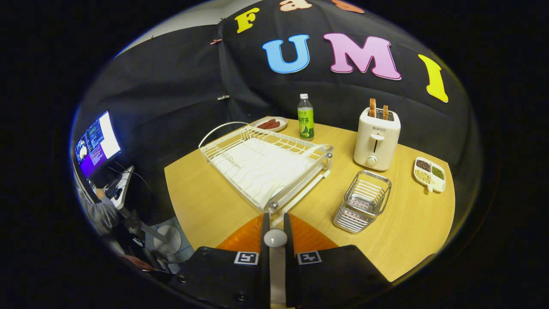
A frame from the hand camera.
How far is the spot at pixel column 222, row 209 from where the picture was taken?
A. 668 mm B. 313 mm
B
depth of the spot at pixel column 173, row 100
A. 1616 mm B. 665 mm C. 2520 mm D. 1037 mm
B
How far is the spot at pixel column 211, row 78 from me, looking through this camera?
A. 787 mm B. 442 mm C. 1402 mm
A
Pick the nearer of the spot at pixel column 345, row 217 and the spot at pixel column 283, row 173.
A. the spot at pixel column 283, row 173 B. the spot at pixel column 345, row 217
B
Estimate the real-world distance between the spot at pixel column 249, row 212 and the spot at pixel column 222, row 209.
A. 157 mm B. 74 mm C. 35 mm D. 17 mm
B
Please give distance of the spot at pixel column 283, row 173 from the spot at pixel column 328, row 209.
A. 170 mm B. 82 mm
A
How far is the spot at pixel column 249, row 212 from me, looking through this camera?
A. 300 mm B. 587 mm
A
